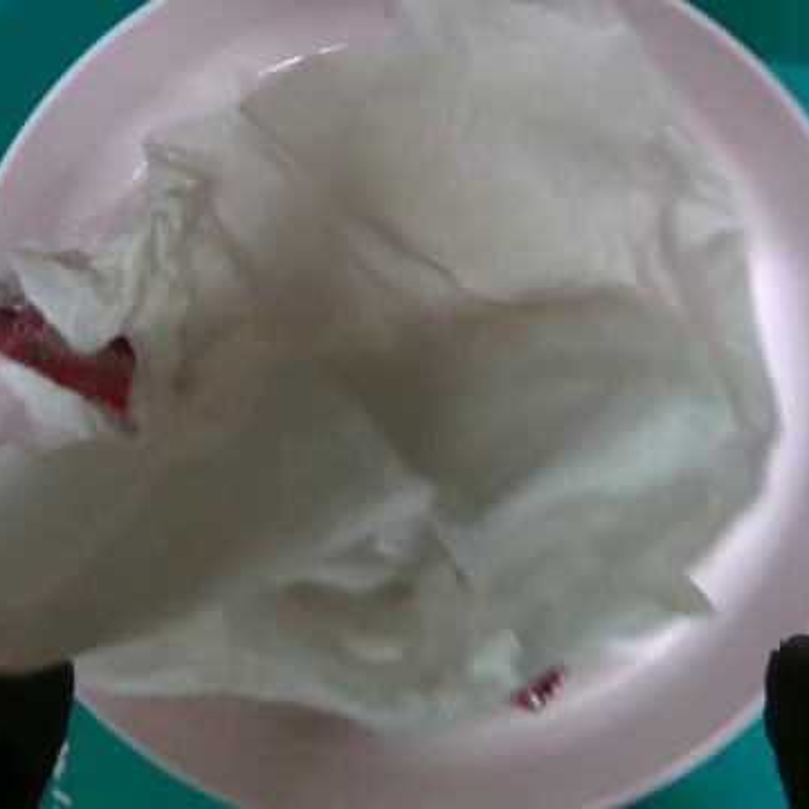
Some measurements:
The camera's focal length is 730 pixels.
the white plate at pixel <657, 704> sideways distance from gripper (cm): right 5.3
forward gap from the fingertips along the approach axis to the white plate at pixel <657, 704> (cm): 4.6
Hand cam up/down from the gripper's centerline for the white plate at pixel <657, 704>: down
